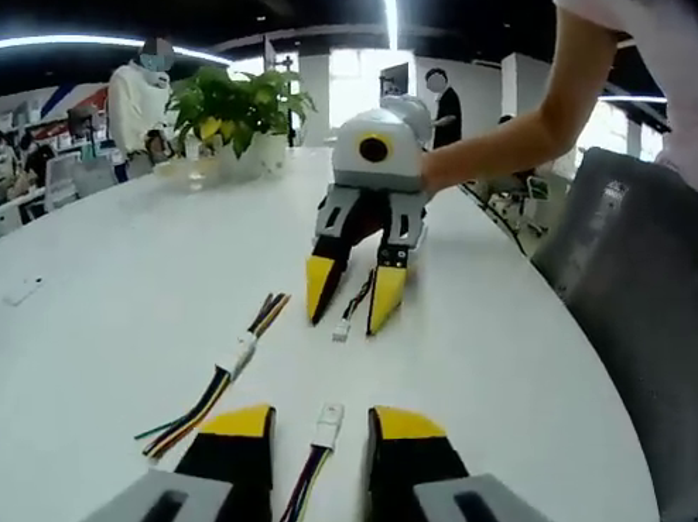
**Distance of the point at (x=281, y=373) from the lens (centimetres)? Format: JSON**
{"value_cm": 15.8}

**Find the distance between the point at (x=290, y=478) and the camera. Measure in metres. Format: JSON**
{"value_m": 0.099}

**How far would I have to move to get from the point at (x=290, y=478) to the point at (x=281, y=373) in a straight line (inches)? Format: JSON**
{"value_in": 2.6}

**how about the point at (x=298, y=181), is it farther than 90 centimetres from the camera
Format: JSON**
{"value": false}

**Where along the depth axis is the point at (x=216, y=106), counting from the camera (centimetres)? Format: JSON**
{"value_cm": 56.1}

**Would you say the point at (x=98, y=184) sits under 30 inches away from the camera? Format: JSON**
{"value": false}

